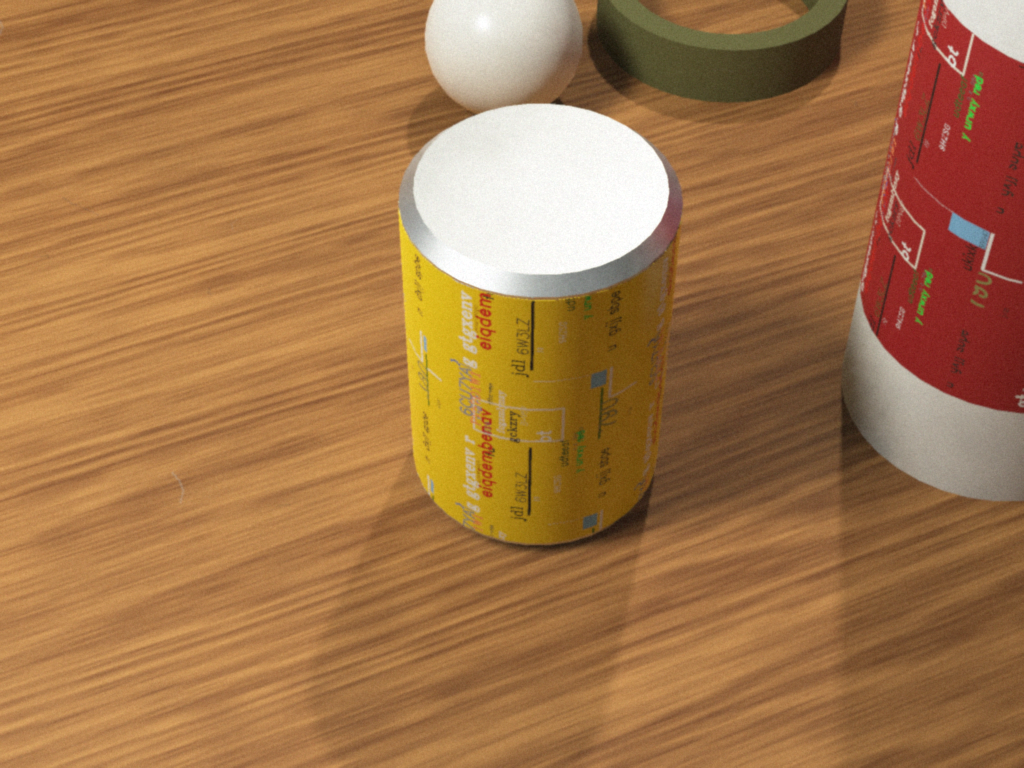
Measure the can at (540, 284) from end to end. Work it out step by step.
Real size ≈ 12.6 cm
Edge pixels: (540, 104), (540, 544)
Apparent size = 544 - 104 = 440 px
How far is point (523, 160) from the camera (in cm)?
45.3
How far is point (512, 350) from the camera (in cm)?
44.1
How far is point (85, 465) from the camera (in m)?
0.53
